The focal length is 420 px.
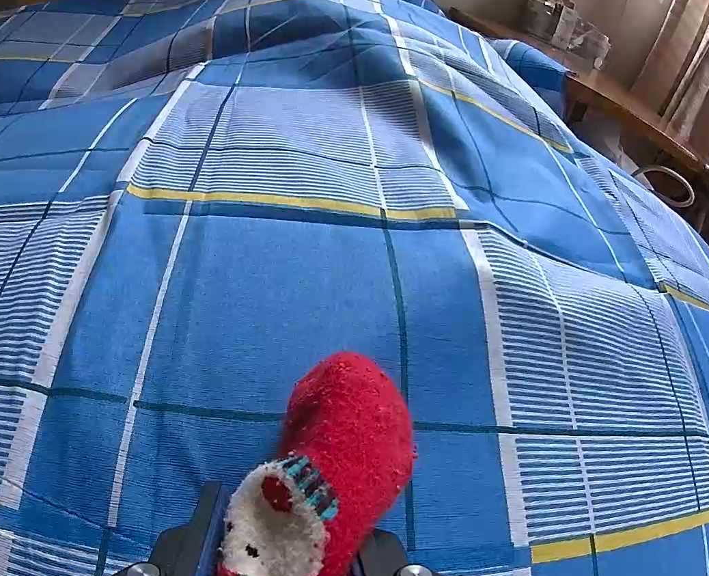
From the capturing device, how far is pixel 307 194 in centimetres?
20.4

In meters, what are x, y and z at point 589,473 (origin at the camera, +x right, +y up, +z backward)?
(0.100, -0.067, -0.141)

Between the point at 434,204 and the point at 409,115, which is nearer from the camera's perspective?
the point at 434,204

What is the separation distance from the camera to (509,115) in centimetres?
33.3

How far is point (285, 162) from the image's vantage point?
220mm

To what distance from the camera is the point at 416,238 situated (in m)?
0.197

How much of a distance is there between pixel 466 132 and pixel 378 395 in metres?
0.231

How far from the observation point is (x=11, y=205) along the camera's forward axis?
169mm

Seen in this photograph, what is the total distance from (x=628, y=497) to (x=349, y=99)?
0.976 ft

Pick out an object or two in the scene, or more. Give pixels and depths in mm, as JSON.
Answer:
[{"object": "blue plaid bedspread", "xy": [288, 248], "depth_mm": 178}, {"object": "red fuzzy sock", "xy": [343, 454], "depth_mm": 91}]

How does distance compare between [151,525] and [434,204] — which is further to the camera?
[434,204]

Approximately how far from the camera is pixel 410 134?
0.274 m

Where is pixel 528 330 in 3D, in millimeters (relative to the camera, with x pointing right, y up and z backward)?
(78, -15, -177)

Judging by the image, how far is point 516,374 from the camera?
16.1cm

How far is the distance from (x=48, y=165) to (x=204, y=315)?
15.8 centimetres

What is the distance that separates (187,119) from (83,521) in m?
0.237

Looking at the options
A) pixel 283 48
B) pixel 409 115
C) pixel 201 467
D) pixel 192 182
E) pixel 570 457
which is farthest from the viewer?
pixel 283 48

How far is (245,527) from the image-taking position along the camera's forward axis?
0.078 metres
